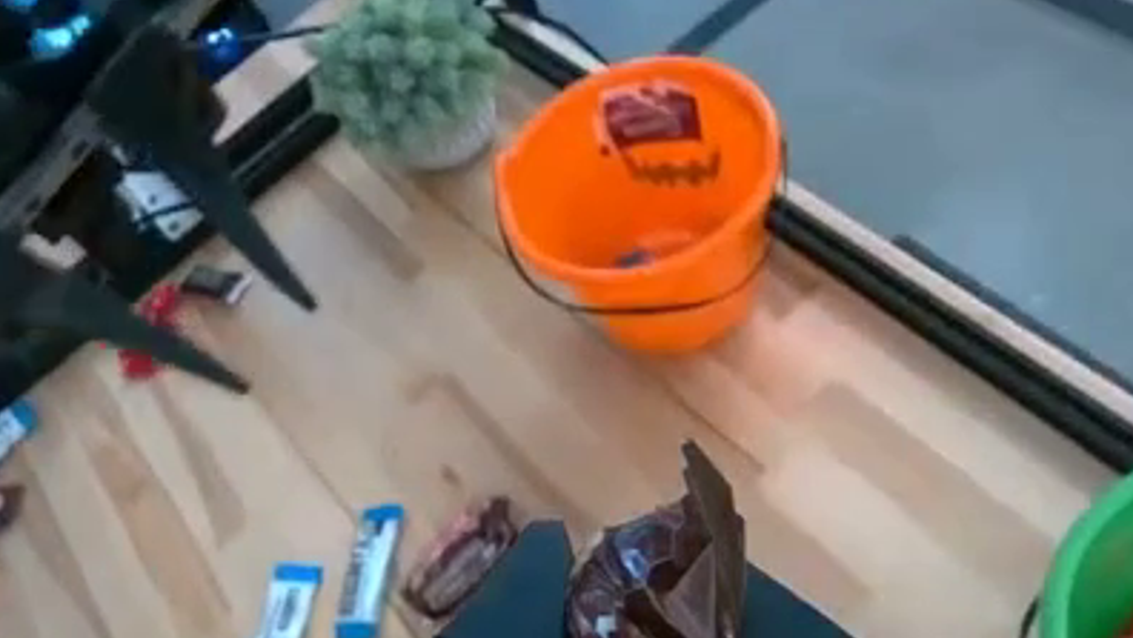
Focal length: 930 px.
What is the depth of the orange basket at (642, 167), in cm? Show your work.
Real span ≈ 17.0 cm
Edge pixels: (639, 61), (639, 350)
Span in the image = 350 - 61 = 289 px
Distance = focal length · real span / span in the image = 930 · 17.0 / 289 = 54.7 cm
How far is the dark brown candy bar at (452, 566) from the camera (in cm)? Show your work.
Real span ≈ 8.3 cm
Edge pixels: (415, 610), (508, 504)
Span in the image = √((508 - 415)² + (610 - 504)²) = 141 px
Distance = focal length · real span / span in the image = 930 · 8.3 / 141 = 54.7 cm
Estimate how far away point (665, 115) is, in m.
0.566
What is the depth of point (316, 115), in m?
0.759
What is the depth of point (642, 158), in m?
0.593
